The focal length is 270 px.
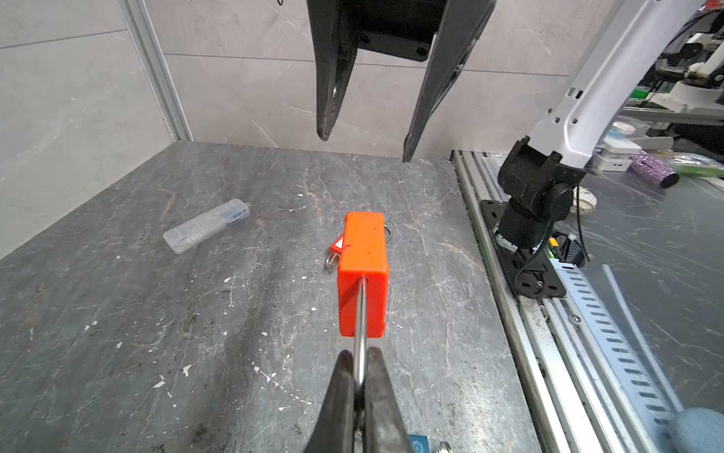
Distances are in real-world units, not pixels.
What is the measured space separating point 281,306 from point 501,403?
260 mm

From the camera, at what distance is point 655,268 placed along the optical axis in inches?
15.85

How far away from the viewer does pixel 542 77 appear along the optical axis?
0.58 meters

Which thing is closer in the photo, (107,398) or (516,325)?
(107,398)

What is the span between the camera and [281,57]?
23.77 inches

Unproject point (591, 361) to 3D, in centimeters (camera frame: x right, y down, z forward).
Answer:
(25.2, 13.9, 30.0)

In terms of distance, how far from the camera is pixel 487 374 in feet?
0.95

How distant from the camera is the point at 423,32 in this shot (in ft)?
0.53

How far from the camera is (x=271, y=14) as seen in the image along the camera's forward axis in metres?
0.56

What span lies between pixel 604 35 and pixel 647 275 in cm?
32.4

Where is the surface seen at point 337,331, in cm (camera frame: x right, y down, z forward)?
(-2.9, 11.5, 32.1)

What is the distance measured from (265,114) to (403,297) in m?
0.57

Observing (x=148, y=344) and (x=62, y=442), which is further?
(x=148, y=344)

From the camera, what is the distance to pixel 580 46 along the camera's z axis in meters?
0.55

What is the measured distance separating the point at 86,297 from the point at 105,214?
184 mm

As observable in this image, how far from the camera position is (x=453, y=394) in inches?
10.84

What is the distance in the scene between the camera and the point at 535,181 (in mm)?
326

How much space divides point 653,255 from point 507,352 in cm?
32.5

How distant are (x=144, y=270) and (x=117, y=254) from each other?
0.06 metres

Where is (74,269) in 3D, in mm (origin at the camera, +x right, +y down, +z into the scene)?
(-404, 56, 374)

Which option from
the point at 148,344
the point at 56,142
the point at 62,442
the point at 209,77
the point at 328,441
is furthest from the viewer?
the point at 209,77

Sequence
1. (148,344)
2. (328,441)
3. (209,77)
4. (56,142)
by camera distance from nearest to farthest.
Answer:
1. (328,441)
2. (148,344)
3. (56,142)
4. (209,77)

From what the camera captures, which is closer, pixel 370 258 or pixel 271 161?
pixel 370 258
